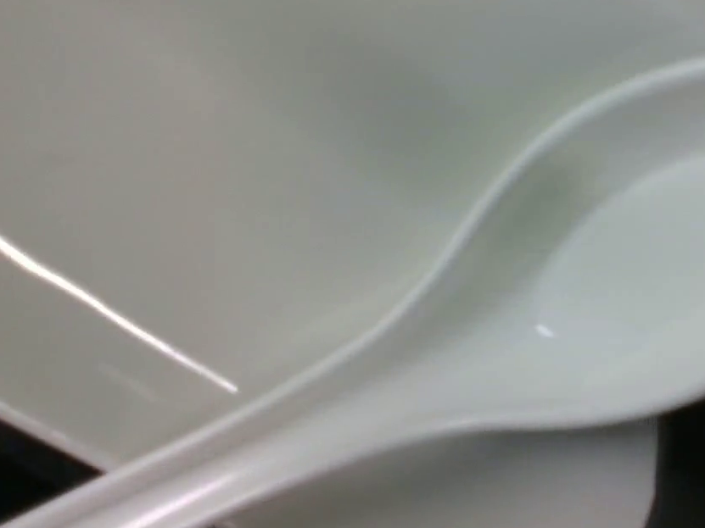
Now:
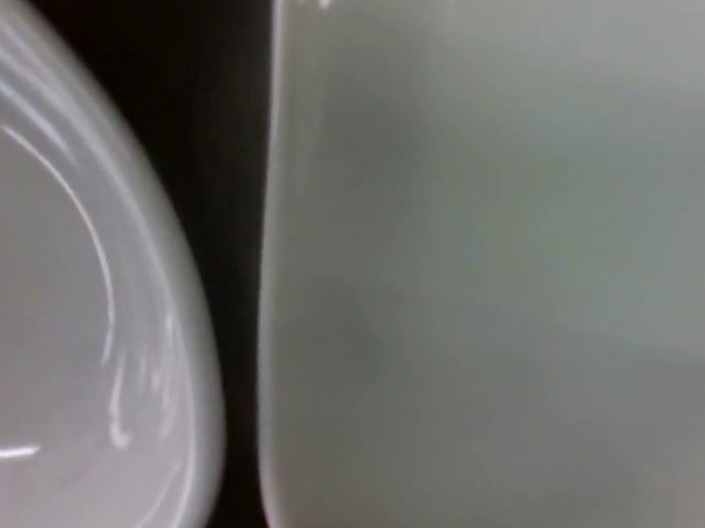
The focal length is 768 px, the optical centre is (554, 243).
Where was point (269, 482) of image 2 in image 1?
out of view
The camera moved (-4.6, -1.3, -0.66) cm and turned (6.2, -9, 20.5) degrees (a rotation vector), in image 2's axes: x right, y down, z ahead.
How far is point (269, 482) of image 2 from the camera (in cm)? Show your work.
Same point in image 1: out of view, so can't triangulate
Estimated depth ~ 14.4 cm
